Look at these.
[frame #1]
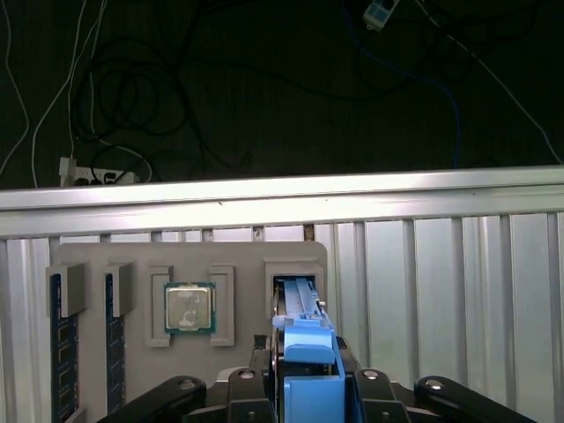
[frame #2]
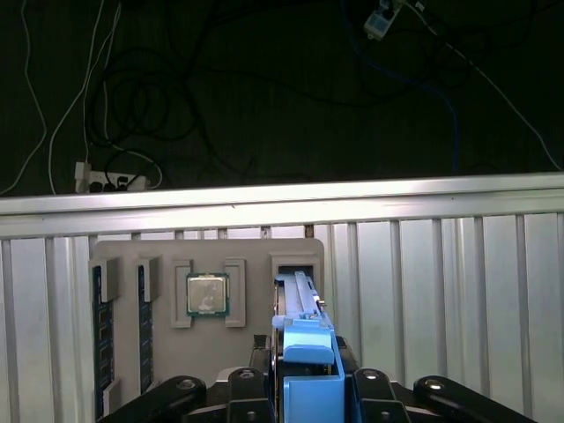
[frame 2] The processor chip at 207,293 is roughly 35 mm across.
